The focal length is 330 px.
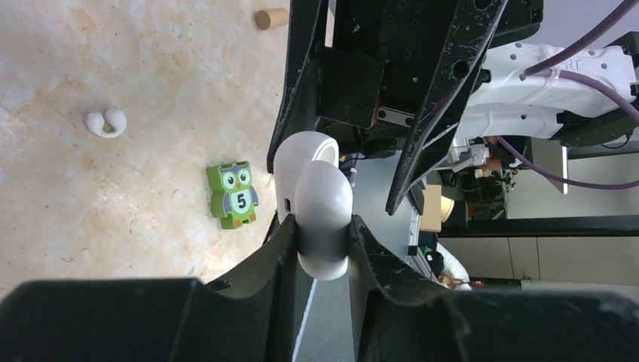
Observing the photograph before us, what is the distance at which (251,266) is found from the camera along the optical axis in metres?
0.088

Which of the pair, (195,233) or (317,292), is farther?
(317,292)

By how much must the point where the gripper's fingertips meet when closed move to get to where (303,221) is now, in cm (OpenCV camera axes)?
(-0.8, -0.4, -2.3)

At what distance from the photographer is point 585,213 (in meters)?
4.100

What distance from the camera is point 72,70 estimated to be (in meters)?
0.245

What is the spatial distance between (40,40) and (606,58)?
0.516 metres

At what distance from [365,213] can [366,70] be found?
0.492m

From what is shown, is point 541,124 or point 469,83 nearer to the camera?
point 469,83

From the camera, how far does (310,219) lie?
0.407ft

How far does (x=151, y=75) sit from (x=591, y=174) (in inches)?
205.98

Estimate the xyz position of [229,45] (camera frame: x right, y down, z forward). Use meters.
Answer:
(-0.115, -0.163, 0.390)

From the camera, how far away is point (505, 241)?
417.9 centimetres

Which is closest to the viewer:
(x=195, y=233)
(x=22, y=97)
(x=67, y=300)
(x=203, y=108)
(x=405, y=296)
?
(x=67, y=300)

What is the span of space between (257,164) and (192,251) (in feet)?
0.451

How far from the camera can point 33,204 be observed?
218mm

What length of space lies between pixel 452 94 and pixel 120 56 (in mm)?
272

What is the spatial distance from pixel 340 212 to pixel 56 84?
0.803ft

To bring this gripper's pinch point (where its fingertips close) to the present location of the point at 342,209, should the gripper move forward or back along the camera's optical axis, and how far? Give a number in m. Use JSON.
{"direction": "back", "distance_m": 0.026}

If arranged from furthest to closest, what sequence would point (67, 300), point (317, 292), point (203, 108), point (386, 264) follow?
point (317, 292) → point (203, 108) → point (386, 264) → point (67, 300)

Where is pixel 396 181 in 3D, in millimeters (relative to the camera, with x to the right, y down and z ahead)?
(36, 0, 163)

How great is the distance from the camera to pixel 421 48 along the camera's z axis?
0.190 m

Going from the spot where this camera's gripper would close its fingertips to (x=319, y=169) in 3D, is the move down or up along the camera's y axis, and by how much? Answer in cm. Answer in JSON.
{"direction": "up", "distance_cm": 2.4}

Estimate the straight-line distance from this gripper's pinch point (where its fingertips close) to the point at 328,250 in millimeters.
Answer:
22

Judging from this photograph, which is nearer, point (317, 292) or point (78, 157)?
point (78, 157)

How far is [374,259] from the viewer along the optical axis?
0.306 feet

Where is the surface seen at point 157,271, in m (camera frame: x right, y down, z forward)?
(-0.149, 0.081, 0.289)

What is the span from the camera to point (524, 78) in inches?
12.87
